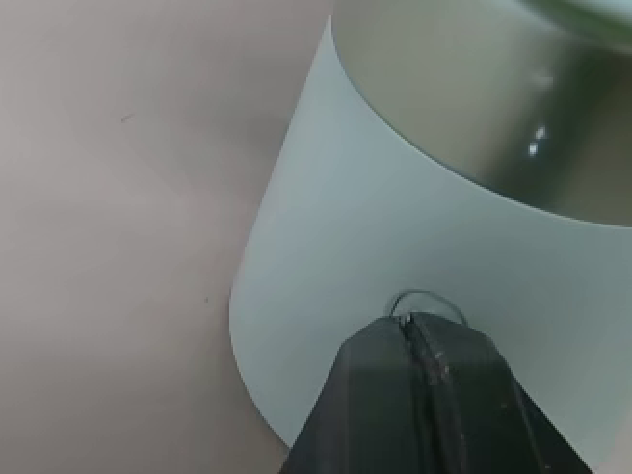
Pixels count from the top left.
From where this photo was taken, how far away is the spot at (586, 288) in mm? 98 millimetres
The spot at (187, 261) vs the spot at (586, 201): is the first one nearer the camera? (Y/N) N
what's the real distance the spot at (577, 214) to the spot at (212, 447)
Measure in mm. 68 millimetres
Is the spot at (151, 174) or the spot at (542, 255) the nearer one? The spot at (542, 255)
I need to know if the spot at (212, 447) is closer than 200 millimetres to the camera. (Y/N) Y
